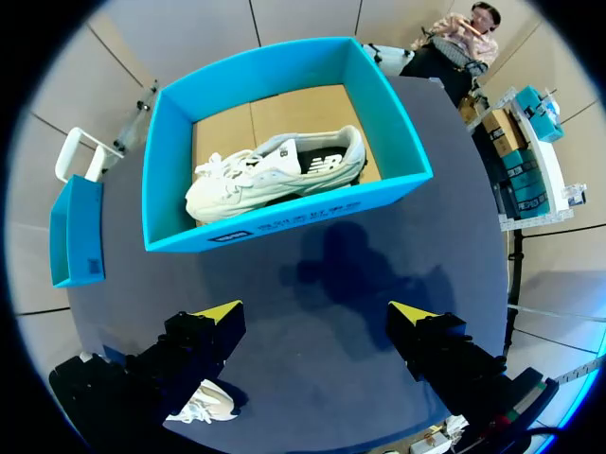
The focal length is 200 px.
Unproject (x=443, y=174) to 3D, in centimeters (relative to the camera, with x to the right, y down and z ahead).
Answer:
(26.9, -12.3, 34.8)

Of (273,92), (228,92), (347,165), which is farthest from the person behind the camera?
(273,92)

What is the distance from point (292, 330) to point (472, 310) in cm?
39.6

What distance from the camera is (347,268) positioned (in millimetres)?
328

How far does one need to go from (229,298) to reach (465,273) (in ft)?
1.55

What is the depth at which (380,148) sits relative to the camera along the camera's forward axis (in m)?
0.30

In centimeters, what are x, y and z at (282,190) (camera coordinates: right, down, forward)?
(-4.4, -5.5, 25.2)

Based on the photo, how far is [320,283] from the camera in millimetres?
325

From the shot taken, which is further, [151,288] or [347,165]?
[151,288]

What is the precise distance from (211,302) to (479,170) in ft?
2.17

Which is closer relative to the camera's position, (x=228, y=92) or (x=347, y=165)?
(x=347, y=165)

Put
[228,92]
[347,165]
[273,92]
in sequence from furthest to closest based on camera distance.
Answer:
1. [273,92]
2. [228,92]
3. [347,165]

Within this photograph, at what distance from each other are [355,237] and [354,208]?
0.06 meters

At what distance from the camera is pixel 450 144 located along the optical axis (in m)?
0.36

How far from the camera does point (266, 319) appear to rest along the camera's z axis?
318mm

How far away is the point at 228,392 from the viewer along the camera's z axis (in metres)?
0.30

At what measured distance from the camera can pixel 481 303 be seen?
32.3 cm

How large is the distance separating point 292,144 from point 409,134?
0.495ft

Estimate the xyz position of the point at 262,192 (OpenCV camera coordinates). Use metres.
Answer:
(-0.069, -0.052, 0.247)

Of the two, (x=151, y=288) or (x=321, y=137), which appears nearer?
(x=321, y=137)

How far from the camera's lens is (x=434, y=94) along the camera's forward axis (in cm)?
37.3

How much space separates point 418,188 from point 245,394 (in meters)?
0.56

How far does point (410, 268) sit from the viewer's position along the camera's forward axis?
0.33m
